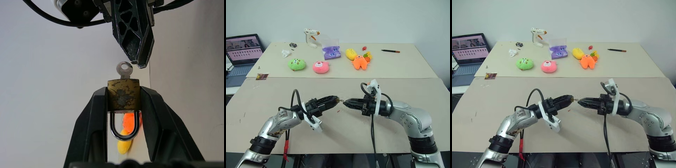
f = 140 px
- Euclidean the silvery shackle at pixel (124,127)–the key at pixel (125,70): 37 cm
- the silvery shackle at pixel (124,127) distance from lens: 44 cm
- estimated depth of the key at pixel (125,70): 10 cm
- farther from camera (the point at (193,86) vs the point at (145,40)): the point at (193,86)
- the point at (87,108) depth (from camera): 8 cm
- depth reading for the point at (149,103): 8 cm
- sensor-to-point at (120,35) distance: 9 cm
